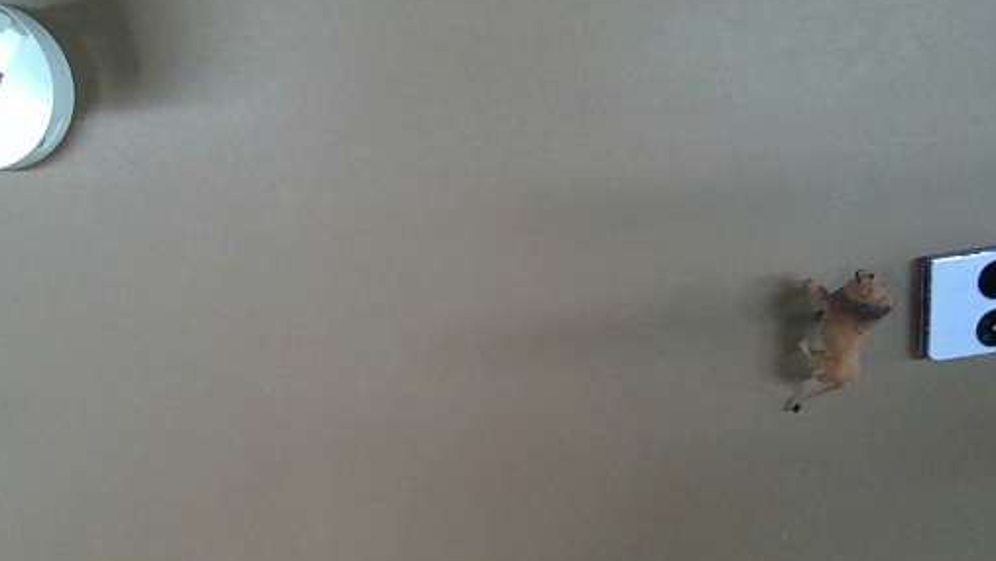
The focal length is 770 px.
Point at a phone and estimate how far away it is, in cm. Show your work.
Location: (971, 306)
Endpoints: (966, 252), (978, 356)
Apparent size = √((978 - 966)² + (356 - 252)²) = 105 px
Real size ≈ 8.6 cm
Depth = focal length · real size / apparent size = 770 · 8.6 / 105 = 63.1 cm
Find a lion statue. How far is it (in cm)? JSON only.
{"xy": [839, 335], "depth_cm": 57.0}
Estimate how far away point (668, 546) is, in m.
0.666
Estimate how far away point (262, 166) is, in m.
0.577
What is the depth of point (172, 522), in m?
0.652
